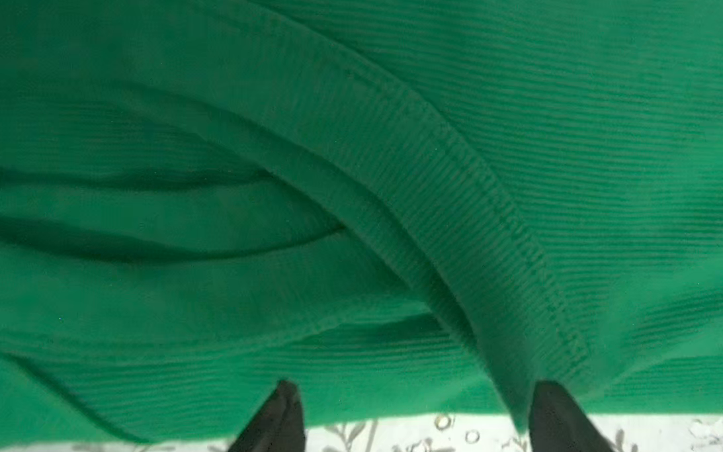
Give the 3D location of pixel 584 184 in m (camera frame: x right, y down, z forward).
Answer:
(0.055, -0.010, 0.103)

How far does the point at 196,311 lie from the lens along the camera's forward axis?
4.75 inches

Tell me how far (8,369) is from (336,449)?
0.089 m

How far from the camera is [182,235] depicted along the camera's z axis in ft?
0.396

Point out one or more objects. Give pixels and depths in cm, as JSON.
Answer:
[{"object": "stitched hem", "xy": [485, 203], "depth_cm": 10.3}]

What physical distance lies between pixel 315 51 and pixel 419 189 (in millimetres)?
38

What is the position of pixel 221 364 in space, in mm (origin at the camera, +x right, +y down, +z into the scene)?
(-34, 32, 126)

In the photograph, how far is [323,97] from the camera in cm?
10.2

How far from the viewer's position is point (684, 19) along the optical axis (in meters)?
0.092

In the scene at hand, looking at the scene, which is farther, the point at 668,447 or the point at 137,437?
the point at 668,447

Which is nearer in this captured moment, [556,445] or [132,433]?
[556,445]

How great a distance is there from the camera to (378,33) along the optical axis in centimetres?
9.7

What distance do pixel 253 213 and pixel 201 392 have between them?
45 millimetres

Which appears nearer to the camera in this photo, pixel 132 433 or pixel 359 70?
pixel 359 70

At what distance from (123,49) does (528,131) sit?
0.093 m

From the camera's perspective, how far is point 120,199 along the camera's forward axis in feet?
0.387

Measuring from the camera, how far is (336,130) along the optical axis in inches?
4.09

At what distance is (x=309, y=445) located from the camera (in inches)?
6.15
